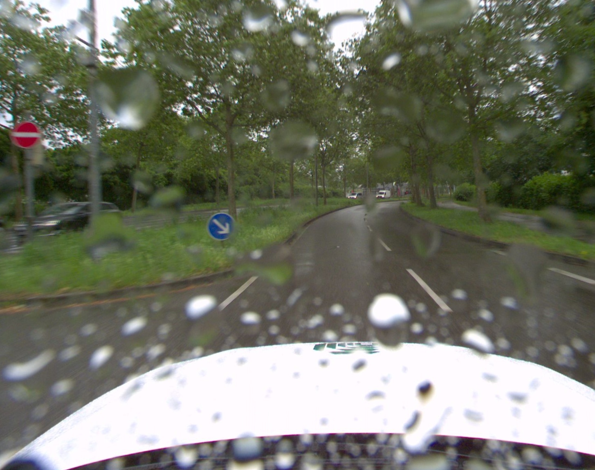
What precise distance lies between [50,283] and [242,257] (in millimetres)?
3404

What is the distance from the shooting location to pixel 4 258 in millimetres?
7960

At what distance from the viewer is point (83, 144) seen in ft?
31.9

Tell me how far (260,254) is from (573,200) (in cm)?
2458

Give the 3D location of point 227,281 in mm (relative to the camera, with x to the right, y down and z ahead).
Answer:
(-1187, 780, 7319)

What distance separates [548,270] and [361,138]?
1255 inches

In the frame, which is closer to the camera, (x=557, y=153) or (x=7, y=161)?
(x=557, y=153)

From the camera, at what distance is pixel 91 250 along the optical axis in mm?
8402

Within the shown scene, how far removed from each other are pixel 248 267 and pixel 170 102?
10778 millimetres

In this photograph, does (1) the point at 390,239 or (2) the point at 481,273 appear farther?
(1) the point at 390,239

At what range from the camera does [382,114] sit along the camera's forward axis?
26.8 meters

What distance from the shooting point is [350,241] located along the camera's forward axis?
43.0 feet

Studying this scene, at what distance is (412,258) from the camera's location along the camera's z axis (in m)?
9.25

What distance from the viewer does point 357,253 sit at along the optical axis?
10.6m

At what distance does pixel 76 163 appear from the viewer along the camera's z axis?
9.87 metres

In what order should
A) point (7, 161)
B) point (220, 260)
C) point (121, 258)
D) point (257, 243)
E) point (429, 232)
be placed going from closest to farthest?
point (121, 258), point (220, 260), point (257, 243), point (429, 232), point (7, 161)

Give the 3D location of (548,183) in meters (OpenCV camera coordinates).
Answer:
(19.62, -3.89, 28.71)

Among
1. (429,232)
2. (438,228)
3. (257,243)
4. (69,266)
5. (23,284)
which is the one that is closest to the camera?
(23,284)

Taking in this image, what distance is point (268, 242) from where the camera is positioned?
36.3ft

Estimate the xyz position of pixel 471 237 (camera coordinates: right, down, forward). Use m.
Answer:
(6.09, 0.08, 13.25)

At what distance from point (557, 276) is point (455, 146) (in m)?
20.3

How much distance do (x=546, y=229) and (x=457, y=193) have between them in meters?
52.9

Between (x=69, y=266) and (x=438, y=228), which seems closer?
(x=69, y=266)
